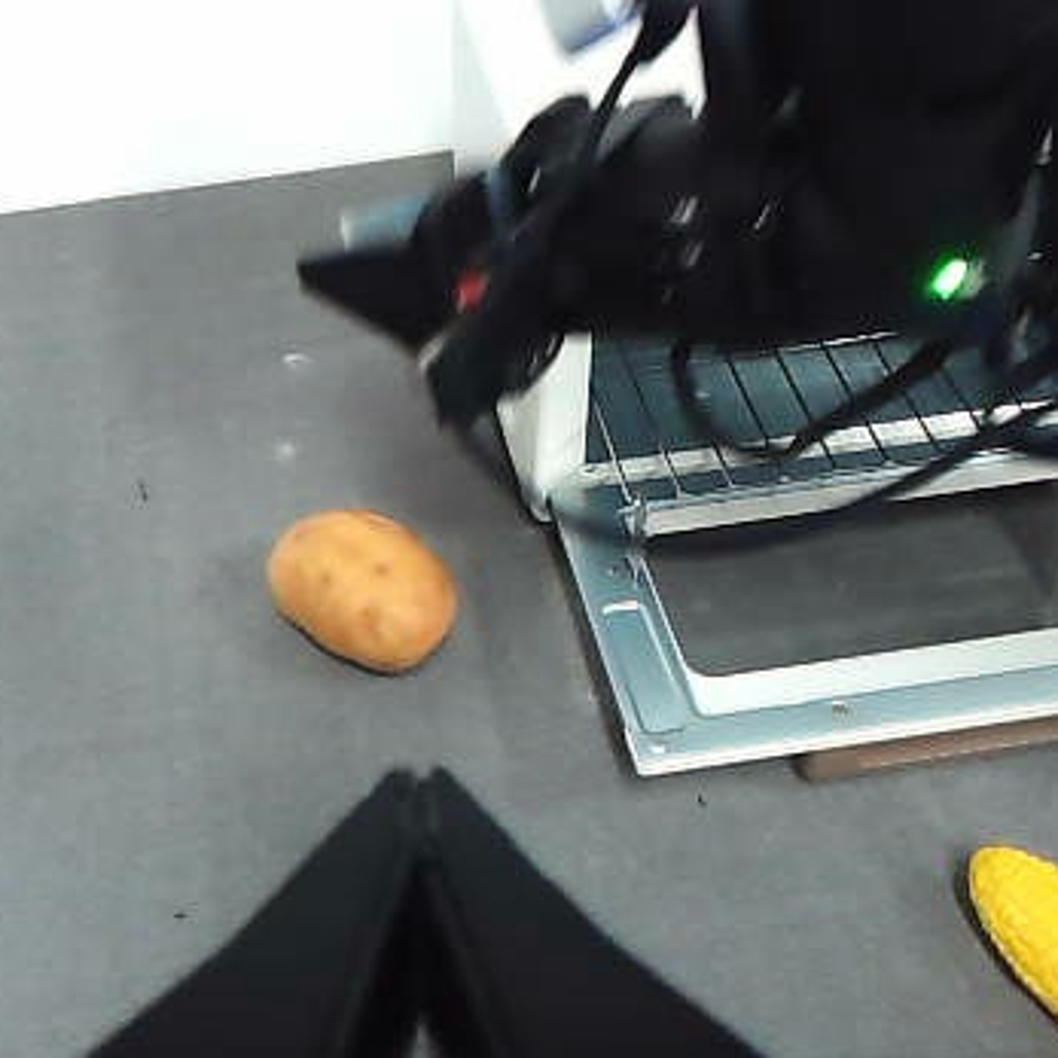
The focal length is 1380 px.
Input: Would the centre of the photo get closer to the potato if the potato were nudged slightly leftward?
Output: No.
Input: Suppose the image is mirrored so that its left and right trade places. Is the potato then on the right or left side?
Output: Right.
